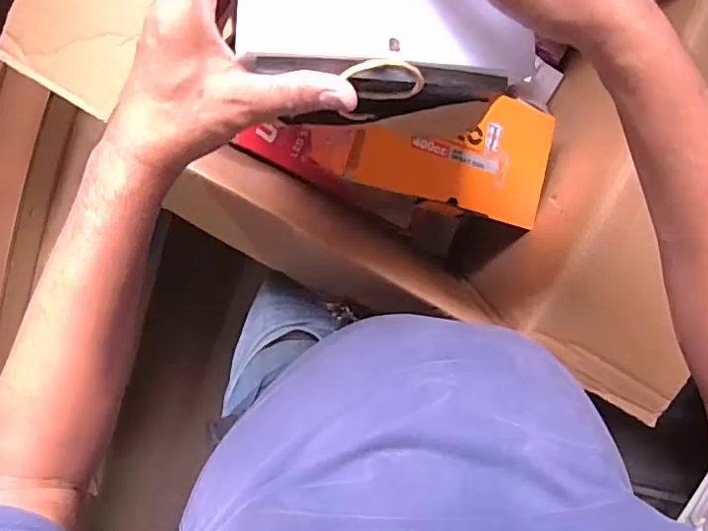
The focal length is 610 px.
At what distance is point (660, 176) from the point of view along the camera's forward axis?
0.892ft

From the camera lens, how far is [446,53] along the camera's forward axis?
1.006 feet

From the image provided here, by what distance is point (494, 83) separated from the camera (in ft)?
1.05

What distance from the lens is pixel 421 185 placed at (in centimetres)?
56.2

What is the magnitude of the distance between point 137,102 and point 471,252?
0.56 metres

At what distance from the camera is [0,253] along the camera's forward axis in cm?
68.1

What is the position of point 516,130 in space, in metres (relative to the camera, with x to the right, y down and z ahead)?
(0.167, -0.139, 0.595)

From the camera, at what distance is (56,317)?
0.31m

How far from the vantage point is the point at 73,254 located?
0.31 meters

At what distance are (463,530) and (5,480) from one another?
0.876ft

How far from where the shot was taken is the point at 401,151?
0.55 meters

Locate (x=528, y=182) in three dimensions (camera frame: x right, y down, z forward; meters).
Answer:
(0.182, -0.088, 0.609)

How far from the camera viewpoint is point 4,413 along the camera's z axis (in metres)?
0.31

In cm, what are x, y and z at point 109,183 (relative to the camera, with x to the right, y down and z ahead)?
(-13.3, -4.5, 30.9)
